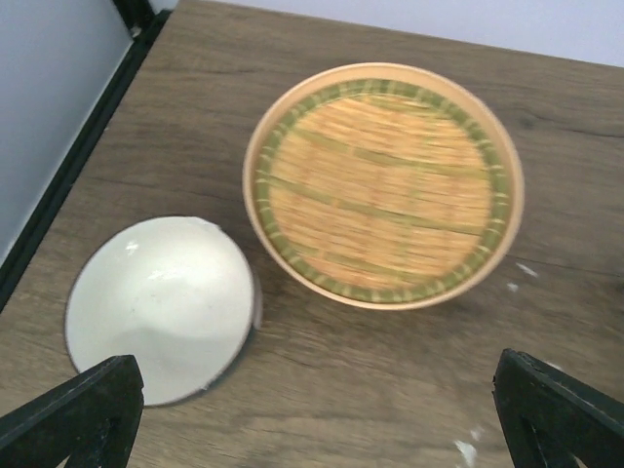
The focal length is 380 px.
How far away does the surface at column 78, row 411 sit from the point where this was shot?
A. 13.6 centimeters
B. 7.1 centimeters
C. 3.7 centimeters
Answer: B
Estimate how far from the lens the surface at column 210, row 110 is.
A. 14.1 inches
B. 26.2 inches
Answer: A
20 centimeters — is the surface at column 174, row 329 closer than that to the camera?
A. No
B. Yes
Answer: A
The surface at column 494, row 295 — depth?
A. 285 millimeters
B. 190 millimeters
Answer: A
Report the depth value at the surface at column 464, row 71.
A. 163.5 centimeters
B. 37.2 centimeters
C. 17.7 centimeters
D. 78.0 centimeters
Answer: B
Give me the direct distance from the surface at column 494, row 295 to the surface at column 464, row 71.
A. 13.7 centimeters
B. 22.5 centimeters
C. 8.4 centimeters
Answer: B
